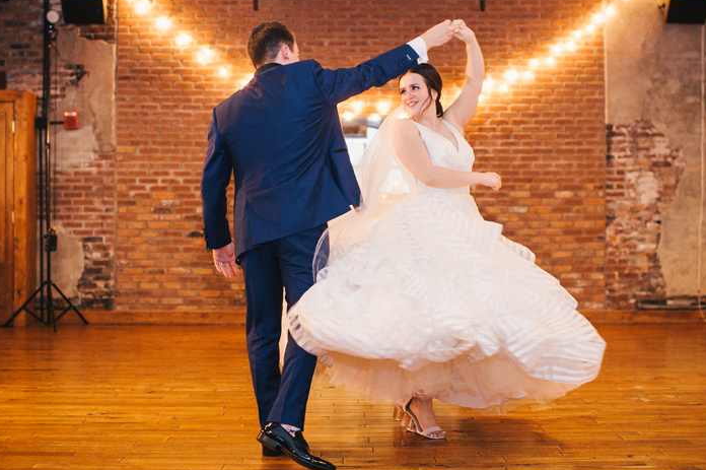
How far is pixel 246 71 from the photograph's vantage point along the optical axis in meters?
6.02

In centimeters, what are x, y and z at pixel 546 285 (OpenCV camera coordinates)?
(75, 20, 241)

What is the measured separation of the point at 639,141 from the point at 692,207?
814 millimetres

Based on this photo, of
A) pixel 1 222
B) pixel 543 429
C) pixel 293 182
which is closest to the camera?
pixel 293 182

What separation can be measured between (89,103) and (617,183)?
16.8ft

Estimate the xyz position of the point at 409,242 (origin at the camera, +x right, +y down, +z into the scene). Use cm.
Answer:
(22, 3, 244)

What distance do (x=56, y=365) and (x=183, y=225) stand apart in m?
2.19

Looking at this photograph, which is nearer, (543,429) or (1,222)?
(543,429)

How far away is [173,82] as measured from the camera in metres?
6.00

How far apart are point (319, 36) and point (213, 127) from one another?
3.88 metres

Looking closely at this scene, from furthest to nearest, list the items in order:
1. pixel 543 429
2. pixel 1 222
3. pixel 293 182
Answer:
1. pixel 1 222
2. pixel 543 429
3. pixel 293 182

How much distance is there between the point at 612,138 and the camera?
19.6 ft

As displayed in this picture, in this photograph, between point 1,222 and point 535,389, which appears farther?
point 1,222

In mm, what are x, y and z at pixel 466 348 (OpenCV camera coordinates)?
(386, 388, 2132)

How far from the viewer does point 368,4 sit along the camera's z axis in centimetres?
596

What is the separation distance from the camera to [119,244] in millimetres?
6022

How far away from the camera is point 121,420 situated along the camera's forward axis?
113 inches

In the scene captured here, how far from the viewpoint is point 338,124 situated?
2378 mm

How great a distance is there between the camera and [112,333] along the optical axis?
17.8ft

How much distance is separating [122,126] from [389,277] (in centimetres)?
455

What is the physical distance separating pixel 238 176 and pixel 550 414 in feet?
5.92

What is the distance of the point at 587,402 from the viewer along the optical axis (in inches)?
123

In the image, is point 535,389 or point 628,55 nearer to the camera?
point 535,389
